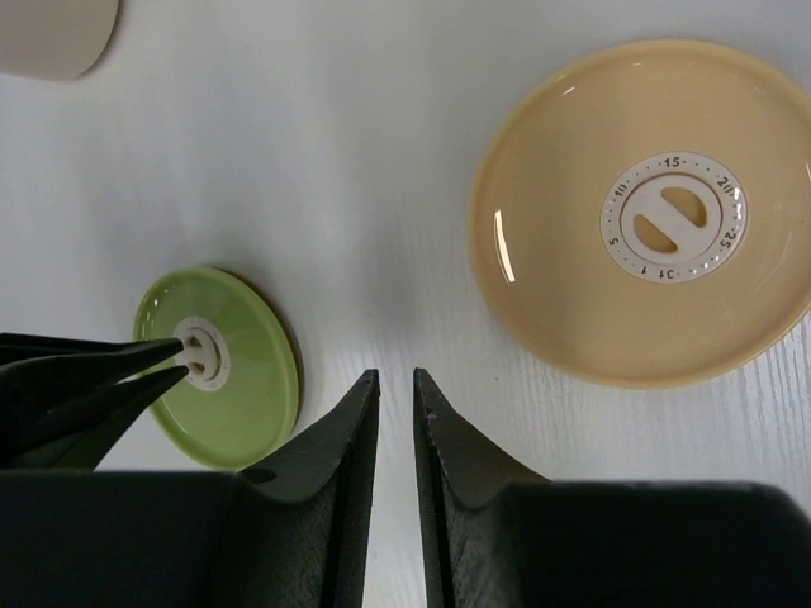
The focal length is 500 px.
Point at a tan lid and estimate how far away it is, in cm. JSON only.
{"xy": [640, 209], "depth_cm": 16.5}
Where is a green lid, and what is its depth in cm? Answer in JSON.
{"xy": [229, 414], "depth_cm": 27.6}
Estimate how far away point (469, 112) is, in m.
0.19
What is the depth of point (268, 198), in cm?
24.3
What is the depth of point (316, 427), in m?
0.10
